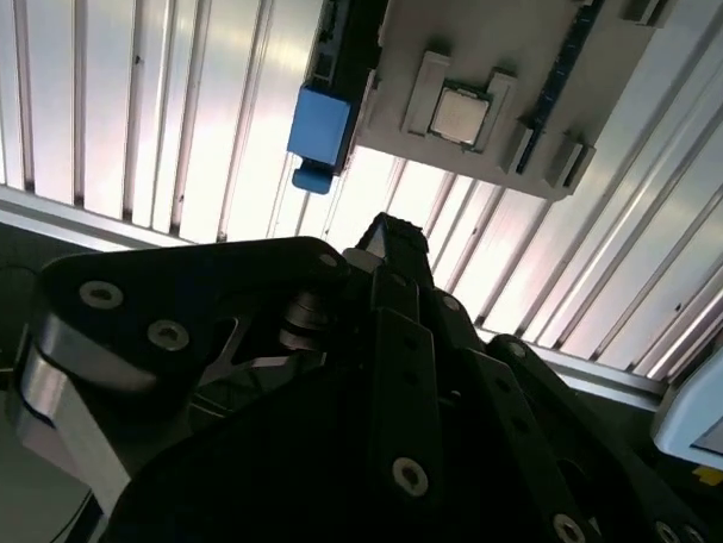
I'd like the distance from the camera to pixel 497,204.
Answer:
Approx. 37.3 cm.
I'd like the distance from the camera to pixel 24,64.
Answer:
Approx. 33.7 cm.
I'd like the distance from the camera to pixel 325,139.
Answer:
Approx. 19.2 cm.
